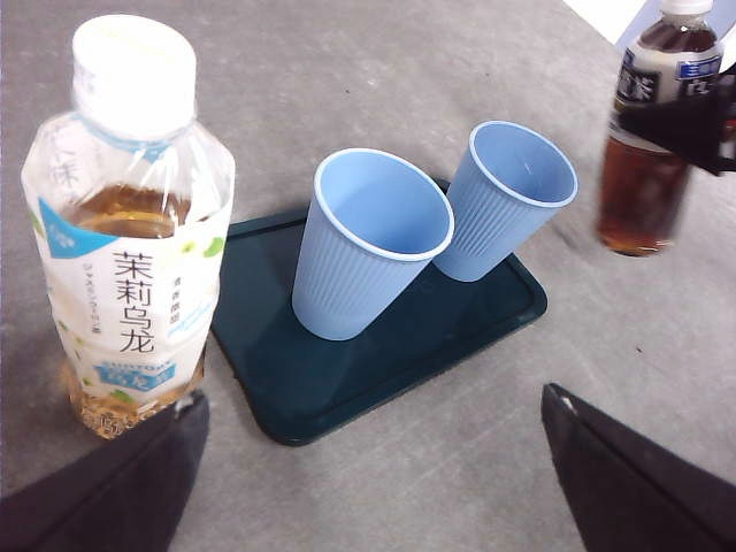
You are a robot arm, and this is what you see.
Q: Centring the bottle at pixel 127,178 horizontally in the frame: does it need to travel right or left?
A: right
Q: Which way, right or left, must a person slide the dark tray at pixel 307,384 in this image to put it in line with the gripper?
A: right
Q: Relative to the dark tray at pixel 307,384, which way is the white ribbed cap at pixel 133,63 in the photo: right or left?
A: left
Q: The dark tray at pixel 307,384 is fixed. To meet it, should the bottle go farther from the camera or closer to the camera? Reply with one of those two words.
A: farther
Q: If a person carried the dark tray at pixel 307,384 to the white ribbed cap at pixel 133,63, would they be moving it farther from the camera or closer to the camera?
A: closer
